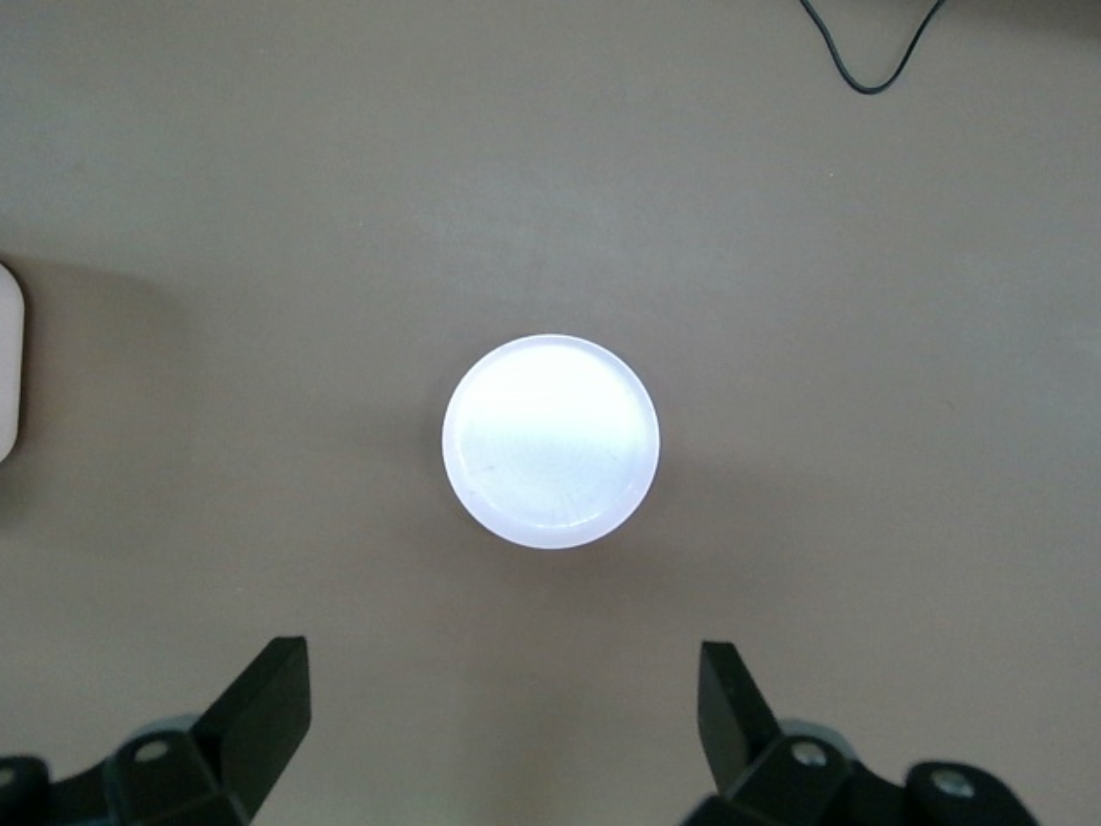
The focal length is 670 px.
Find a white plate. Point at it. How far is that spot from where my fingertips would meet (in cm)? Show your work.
Where the fingertips would meet: at (510, 658), depth: about 16.4 cm
White plate: at (553, 443), depth: about 58.2 cm
Ahead = object depth - fingertip depth = 58.2 - 16.4 = 41.8 cm
Right of the fingertips: about 0.9 cm
Down from the fingertips: about -3.6 cm
Distance = sqrt(ahead^2 + right^2 + down^2) = sqrt(41.8^2 + 0.9^2 + (-3.6)^2) = 42.0 cm
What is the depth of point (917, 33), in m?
0.54
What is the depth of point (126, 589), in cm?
61.7
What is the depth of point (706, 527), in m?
0.59
